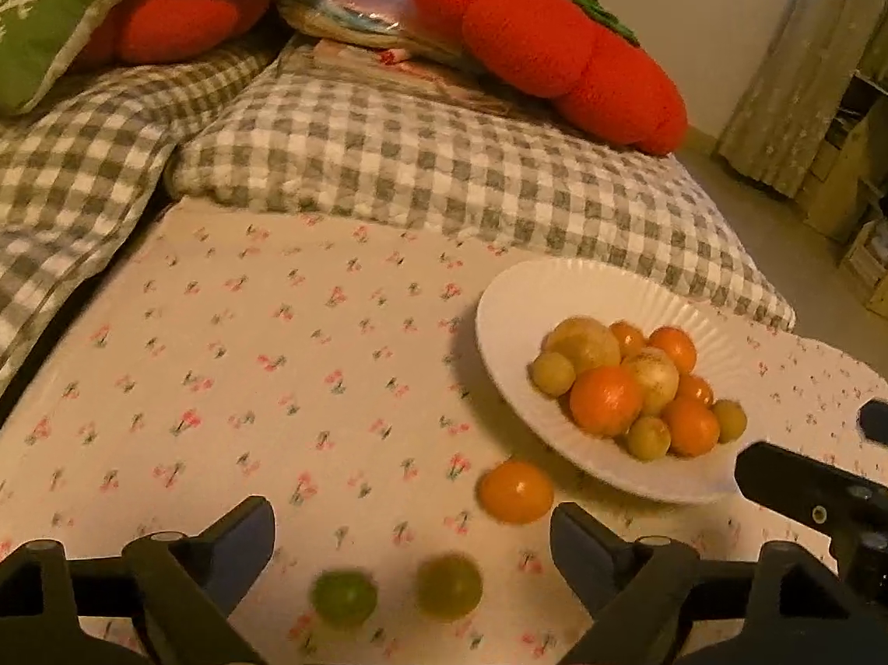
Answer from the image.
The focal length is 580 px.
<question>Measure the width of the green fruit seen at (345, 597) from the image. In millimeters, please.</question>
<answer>Probably around 28 millimeters.</answer>
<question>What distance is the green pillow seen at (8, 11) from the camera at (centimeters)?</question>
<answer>It's 30.7 centimeters away.</answer>
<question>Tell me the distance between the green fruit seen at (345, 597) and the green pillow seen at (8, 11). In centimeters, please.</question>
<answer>That's roughly 49.0 centimeters.</answer>
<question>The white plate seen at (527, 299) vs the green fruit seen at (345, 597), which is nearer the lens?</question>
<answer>I'd say the green fruit.</answer>
